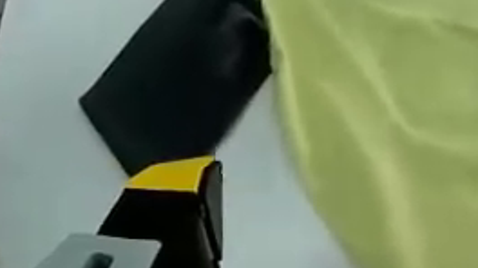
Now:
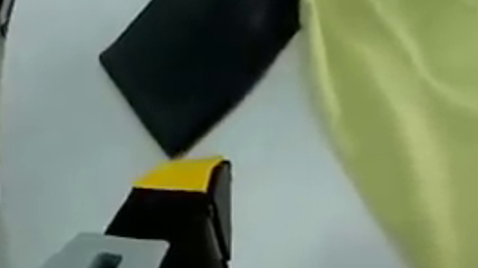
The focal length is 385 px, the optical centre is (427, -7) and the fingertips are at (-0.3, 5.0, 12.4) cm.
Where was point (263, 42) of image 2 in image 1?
[235, 87]
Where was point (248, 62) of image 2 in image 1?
[220, 108]
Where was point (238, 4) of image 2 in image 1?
[210, 46]
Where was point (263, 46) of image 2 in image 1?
[235, 91]
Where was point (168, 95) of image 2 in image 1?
[146, 138]
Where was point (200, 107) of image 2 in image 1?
[176, 151]
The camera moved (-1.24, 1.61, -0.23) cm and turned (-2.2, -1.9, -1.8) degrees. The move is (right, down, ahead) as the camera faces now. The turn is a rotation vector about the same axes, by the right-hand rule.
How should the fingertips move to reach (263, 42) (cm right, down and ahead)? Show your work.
Same point in image 1: (235, 87)
Lens distortion: too large to triangulate
Depth by eye ≈ 22.7 cm
Right of the camera ≈ -10.4 cm
Down from the camera ≈ 3.1 cm
From the fingertips = (right, down, depth) − fingertips = (-10.4, 3.1, 22.7) − (-0.3, 5.0, 12.4) = (-10.1, -1.9, 10.3) cm
Between the fingers? no
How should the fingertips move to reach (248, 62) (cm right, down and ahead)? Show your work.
Same point in image 1: (220, 108)
Lens distortion: too large to triangulate
Depth by eye ≈ 22.0 cm
Right of the camera ≈ -11.2 cm
Down from the camera ≈ 4.3 cm
From the fingertips = (right, down, depth) − fingertips = (-11.2, 4.3, 22.0) − (-0.3, 5.0, 12.4) = (-10.9, -0.7, 9.6) cm
Between the fingers? no
